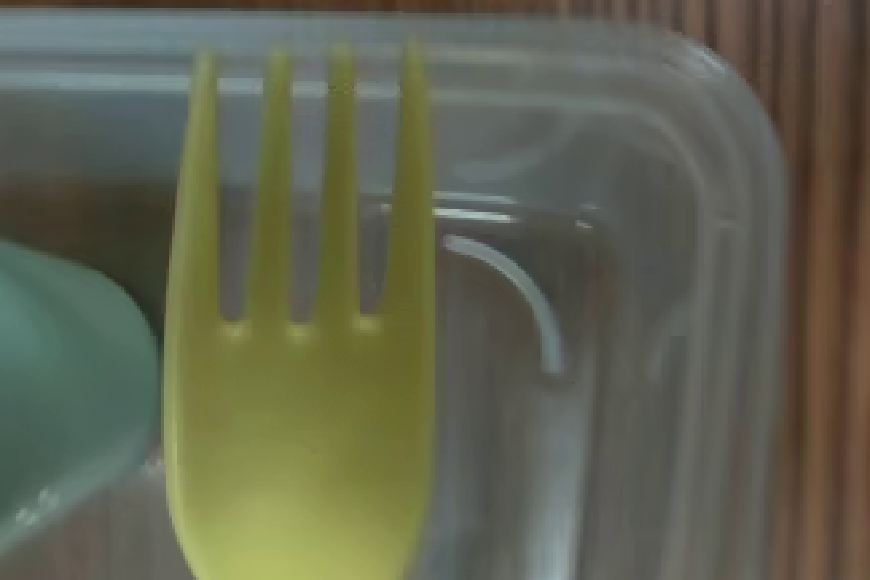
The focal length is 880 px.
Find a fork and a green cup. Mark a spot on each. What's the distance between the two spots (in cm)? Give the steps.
Fork: at (296, 398), depth ≈ 8.5 cm
Green cup: at (44, 323), depth ≈ 16.8 cm
Offset across the image ≈ 5.3 cm
Depth offset = 16.8 - 8.5 = 8.3 cm
Distance = √(offset across the image² + depth offset²) = √(5.3² + 8.3²) = 9.8 cm
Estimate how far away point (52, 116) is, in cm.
22.1
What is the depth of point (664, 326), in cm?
18.7
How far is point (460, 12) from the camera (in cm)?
19.0
